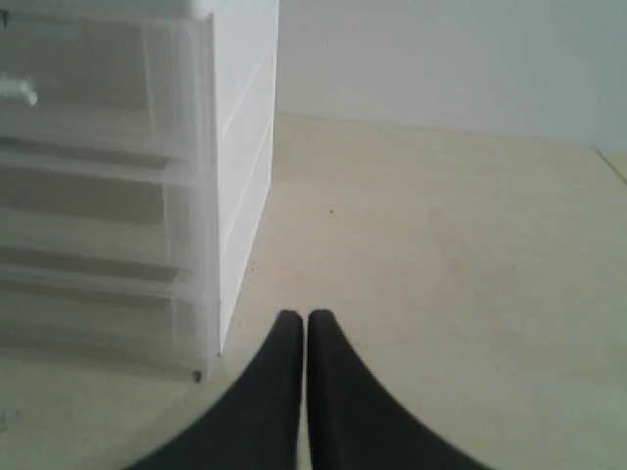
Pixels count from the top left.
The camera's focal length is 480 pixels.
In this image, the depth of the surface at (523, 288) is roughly 39.3 cm.
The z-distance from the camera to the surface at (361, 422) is 7.1 cm.
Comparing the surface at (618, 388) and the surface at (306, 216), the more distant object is the surface at (306, 216).
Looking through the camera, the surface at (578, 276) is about 40.9 cm away.
